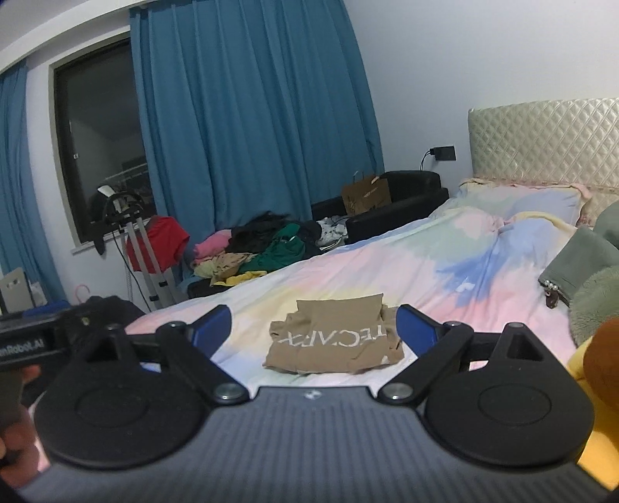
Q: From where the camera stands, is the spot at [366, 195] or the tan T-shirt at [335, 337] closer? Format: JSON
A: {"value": "tan T-shirt"}
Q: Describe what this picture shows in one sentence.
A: A gripper with two black jaws faces a bed with pastel bedding and a brown garment with white lettering on it, with blue curtains and a pile of clothes behind.
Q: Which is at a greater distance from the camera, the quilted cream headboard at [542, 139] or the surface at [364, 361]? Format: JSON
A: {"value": "quilted cream headboard at [542, 139]"}
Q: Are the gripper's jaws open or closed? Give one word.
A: Open
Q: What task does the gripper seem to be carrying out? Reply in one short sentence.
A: It seems to be folding a piece of clothing on a bed.
